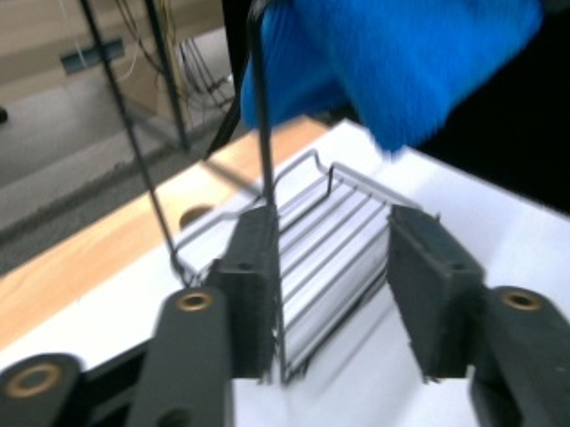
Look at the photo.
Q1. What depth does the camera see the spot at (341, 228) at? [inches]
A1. Around 16.0 in.

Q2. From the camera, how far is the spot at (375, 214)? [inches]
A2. Around 16.6 in.

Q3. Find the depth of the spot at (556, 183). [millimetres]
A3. Around 1201 mm.

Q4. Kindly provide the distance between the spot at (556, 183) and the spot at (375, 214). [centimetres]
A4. Around 108.5 cm.

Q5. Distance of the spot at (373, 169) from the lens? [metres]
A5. Around 0.479 m.

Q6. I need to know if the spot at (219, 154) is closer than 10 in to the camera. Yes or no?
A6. No.

